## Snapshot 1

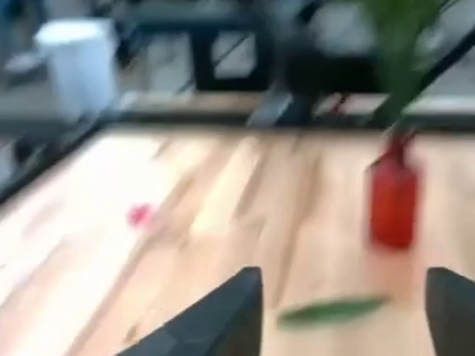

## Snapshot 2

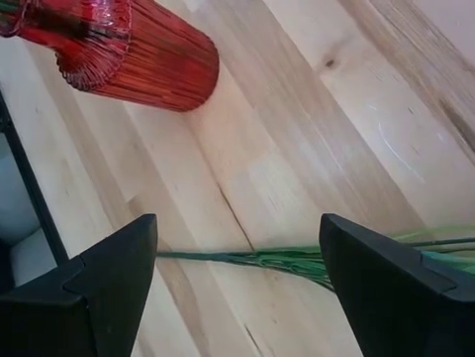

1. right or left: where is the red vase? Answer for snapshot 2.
left
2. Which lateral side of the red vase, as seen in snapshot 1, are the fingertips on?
left
